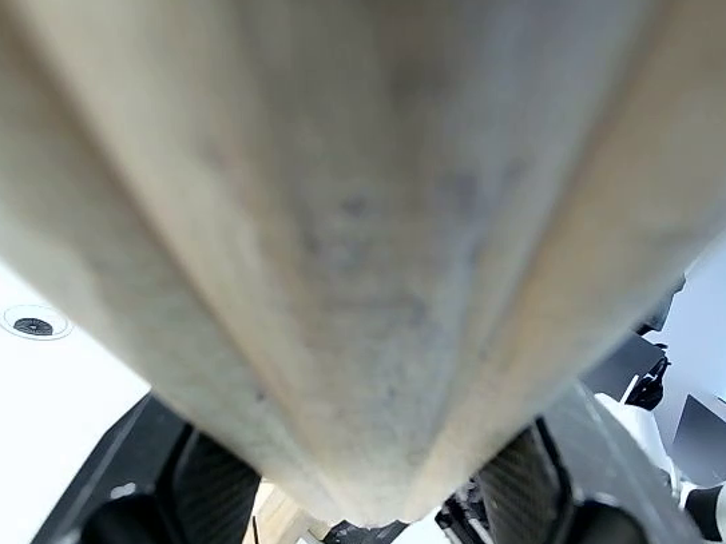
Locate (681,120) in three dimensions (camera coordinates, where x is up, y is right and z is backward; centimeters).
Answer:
(1.4, 2.9, -3.6)

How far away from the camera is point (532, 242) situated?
4.4 cm

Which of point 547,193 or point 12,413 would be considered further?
point 12,413

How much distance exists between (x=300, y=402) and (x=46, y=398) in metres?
0.380

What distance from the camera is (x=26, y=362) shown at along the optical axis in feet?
1.162

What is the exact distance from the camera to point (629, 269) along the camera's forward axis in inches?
1.71

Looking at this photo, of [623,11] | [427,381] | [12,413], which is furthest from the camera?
[12,413]

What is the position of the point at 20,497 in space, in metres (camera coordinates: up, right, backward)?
(-0.146, -0.221, -0.262)

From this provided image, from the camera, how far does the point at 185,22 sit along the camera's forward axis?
1.31 inches

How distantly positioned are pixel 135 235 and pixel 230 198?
0.011 meters

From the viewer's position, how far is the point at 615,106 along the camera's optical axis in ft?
0.122

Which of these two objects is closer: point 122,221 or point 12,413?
point 122,221

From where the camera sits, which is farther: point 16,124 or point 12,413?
point 12,413

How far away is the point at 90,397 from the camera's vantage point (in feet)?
1.176

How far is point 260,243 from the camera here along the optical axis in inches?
1.67

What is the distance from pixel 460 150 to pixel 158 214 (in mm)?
30

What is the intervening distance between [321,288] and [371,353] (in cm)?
1.2

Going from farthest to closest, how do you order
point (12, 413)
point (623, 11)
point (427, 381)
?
1. point (12, 413)
2. point (427, 381)
3. point (623, 11)

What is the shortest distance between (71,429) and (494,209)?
39.4cm

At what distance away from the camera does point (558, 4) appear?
0.107 feet

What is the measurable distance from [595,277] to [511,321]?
0.035ft

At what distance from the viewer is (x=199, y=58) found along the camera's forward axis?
34 mm

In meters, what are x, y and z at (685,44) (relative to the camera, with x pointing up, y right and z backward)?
(0.019, 0.027, -0.034)
